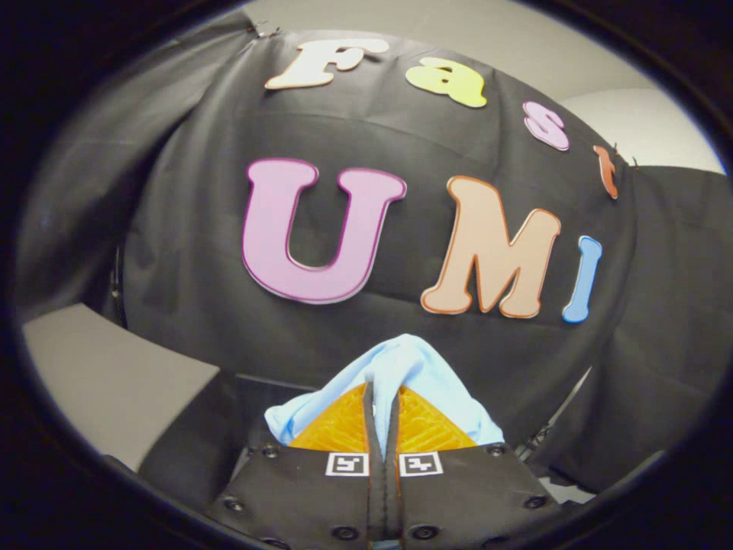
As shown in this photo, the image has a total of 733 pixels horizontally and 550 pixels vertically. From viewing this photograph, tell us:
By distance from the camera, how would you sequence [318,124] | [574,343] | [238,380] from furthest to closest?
[574,343], [318,124], [238,380]

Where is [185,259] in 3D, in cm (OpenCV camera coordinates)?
(-37.0, -4.1, 41.4)

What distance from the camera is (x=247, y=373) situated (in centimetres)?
45.1

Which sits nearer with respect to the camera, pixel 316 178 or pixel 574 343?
pixel 316 178

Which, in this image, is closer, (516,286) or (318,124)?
(318,124)

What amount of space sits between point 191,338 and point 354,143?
1.859ft

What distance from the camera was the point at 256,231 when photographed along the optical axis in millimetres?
422

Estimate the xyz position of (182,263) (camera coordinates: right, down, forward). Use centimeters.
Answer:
(-38.1, -3.3, 41.2)

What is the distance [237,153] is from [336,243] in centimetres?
30.8

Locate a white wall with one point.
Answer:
(642, 122)

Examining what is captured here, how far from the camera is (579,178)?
18.00 inches

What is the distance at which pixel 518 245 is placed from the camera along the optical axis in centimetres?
44.3

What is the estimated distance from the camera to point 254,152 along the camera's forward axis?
403 millimetres

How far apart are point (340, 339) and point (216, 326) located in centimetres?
26.2

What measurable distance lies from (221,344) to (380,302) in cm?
34.9

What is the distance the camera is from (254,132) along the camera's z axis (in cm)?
39.7

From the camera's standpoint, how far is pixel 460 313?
0.46m

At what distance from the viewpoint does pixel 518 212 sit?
44.4 cm
